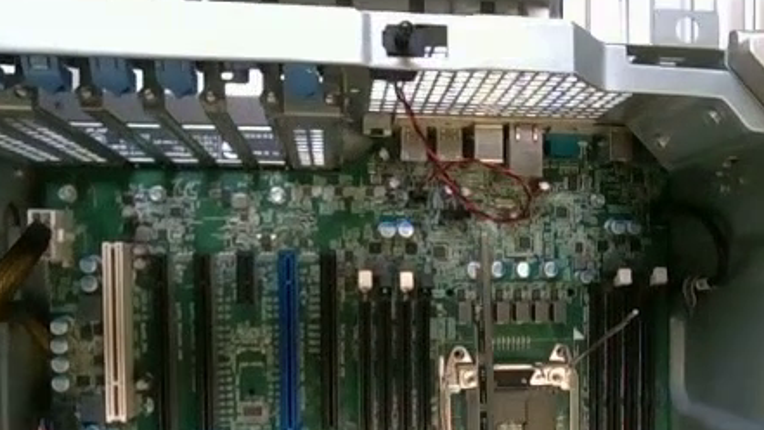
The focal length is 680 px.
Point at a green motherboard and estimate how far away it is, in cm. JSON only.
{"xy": [305, 325], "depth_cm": 35.2}
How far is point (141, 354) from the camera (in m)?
0.339
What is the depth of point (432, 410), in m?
0.360
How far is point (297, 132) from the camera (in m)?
0.268
